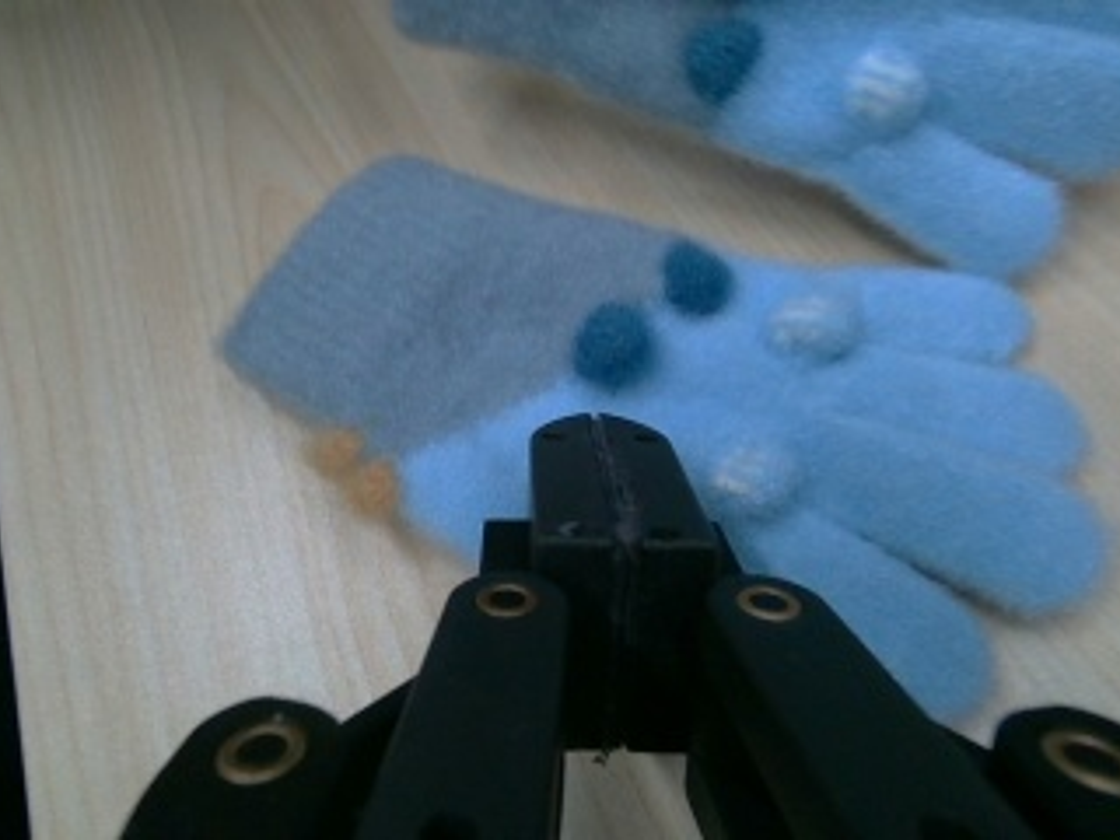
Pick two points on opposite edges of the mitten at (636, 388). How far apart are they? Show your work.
Actual size: about 14.7 cm
Edges: (275, 267), (1101, 544)
Apparent size = sqrt((1101 - 275)^2 + (544 - 267)^2) = 871 px
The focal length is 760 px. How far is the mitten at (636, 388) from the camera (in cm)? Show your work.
Depth = focal length * actual size / apparent size = 760 * 14.7 / 871 = 12.8 cm
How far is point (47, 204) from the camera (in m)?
0.18
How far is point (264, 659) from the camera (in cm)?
12.1
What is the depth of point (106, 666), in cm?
12.4
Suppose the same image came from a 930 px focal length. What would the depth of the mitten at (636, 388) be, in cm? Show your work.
Depth = focal length * actual size / apparent size = 930 * 14.7 / 871 = 15.7 cm
